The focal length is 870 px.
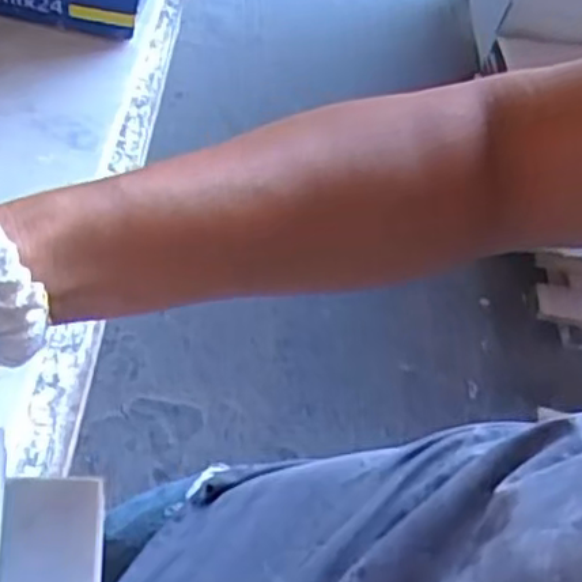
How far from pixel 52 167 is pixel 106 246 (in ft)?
0.783

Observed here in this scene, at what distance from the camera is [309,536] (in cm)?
51.9

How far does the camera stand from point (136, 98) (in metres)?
0.532

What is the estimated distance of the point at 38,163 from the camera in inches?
18.81

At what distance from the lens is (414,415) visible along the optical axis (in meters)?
1.263

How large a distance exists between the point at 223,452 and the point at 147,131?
787mm

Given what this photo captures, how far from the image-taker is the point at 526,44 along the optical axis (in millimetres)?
1596

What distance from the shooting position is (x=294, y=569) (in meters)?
0.500

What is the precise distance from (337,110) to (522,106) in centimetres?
6.6

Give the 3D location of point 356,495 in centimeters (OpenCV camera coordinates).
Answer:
(3.6, 11.7, 52.6)

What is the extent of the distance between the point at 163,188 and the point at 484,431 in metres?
0.309

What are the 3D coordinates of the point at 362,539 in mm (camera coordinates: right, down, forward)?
(36, 131, 486)

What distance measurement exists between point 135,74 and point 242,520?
0.294 metres

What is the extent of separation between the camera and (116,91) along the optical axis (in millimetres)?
517

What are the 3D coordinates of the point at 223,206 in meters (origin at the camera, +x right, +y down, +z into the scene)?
(-0.023, -0.028, 0.282)

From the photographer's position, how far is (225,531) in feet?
1.872

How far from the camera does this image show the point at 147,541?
0.591m

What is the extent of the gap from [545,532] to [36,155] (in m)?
0.319
